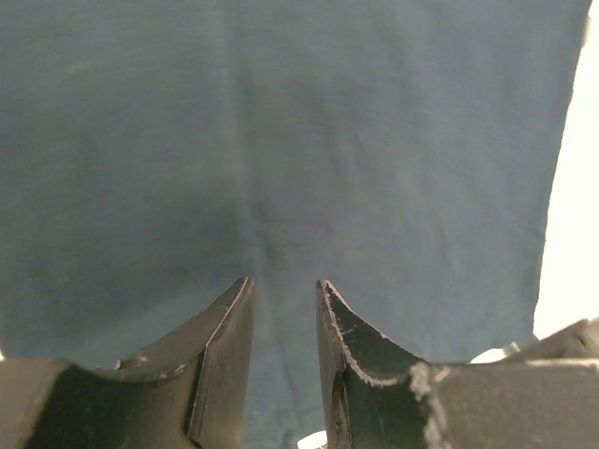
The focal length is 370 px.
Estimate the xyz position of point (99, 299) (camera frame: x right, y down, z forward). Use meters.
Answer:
(-0.093, 0.035, 0.172)

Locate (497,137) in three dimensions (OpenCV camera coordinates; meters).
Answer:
(0.134, -0.059, 0.247)

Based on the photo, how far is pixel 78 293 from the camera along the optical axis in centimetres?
16.7

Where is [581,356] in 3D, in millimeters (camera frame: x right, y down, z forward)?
(274, 128, 353)

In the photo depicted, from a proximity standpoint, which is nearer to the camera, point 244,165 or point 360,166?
point 244,165

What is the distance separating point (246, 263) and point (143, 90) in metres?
0.096

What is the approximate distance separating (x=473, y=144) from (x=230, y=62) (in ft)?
0.539

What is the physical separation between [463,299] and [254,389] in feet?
0.565

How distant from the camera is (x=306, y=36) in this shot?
174 mm

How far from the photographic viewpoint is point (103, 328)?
0.177 m

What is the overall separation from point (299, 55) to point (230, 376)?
144 mm

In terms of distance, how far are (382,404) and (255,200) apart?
0.498ft

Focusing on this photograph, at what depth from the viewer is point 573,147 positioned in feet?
0.939

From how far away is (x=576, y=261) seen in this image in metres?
0.343

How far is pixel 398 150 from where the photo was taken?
0.710 feet

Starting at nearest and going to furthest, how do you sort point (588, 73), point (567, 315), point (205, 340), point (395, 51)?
point (205, 340)
point (395, 51)
point (588, 73)
point (567, 315)

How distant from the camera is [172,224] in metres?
0.175

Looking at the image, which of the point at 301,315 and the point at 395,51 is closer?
the point at 395,51

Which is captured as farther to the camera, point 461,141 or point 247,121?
point 461,141

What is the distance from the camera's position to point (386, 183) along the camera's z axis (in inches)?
8.67

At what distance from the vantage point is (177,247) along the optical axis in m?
0.180

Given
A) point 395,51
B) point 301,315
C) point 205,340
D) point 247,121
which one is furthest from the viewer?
point 301,315

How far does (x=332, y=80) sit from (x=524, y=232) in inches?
8.32
